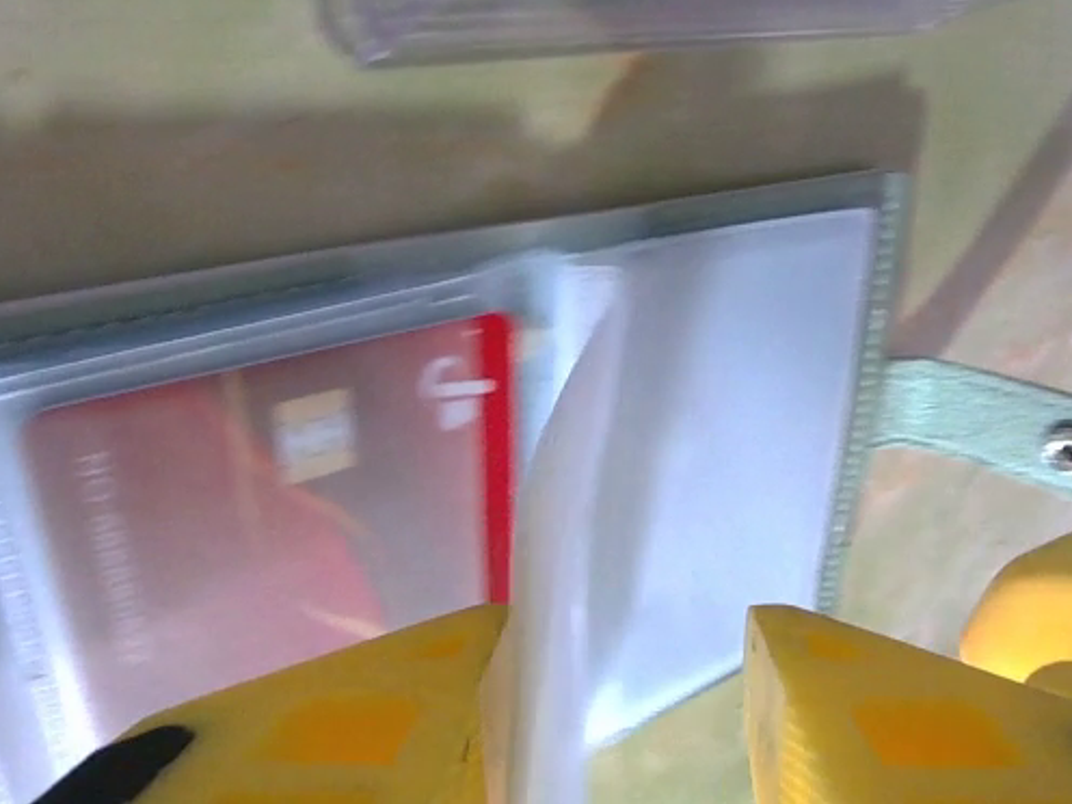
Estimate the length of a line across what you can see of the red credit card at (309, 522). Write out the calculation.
Real size: about 5.3 cm
Opposite edges: (54, 577), (511, 479)
Size in the image = sqrt((511 - 54)^2 + (577 - 479)^2) = 467 px
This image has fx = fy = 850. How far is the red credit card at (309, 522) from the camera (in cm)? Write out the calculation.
Distance = focal length * real size / size in the image = 850 * 5.3 / 467 = 9.6 cm
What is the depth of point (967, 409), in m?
0.174
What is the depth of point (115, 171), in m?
0.084
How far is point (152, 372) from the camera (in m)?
0.086
